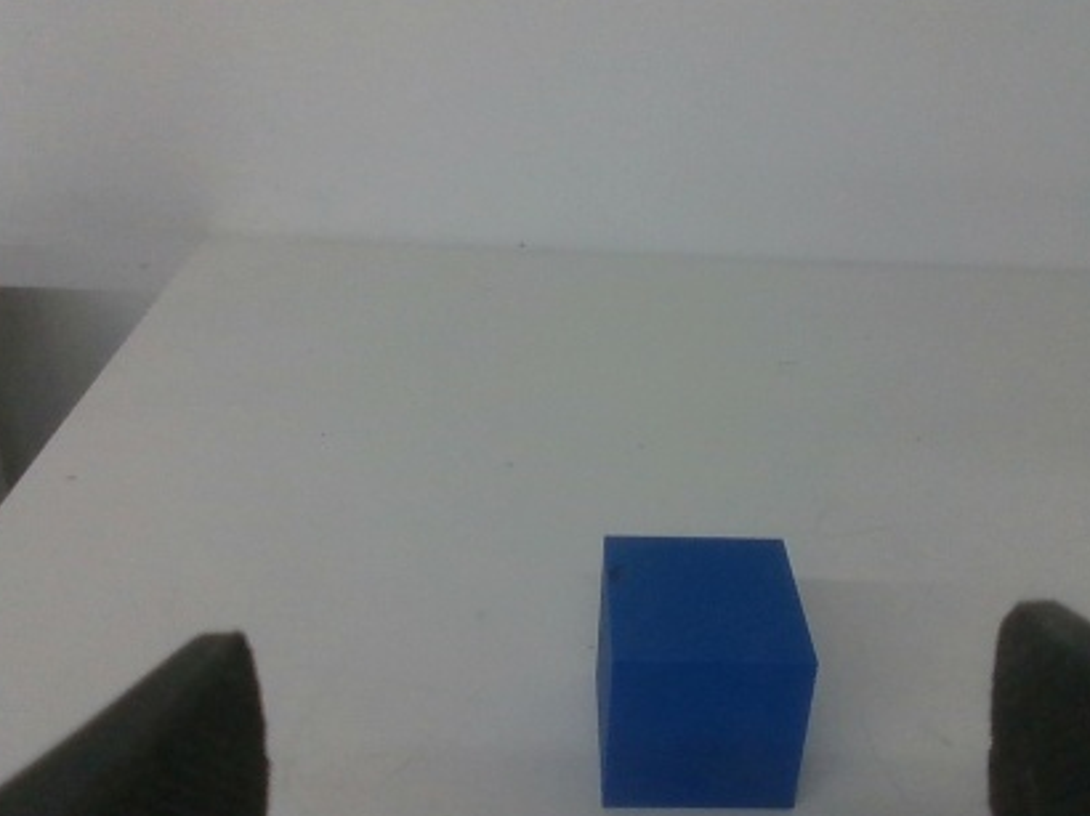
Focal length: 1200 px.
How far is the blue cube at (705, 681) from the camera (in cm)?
30.9
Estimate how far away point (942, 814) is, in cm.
31.8
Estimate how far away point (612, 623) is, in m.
0.298
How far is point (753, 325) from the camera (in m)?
0.574
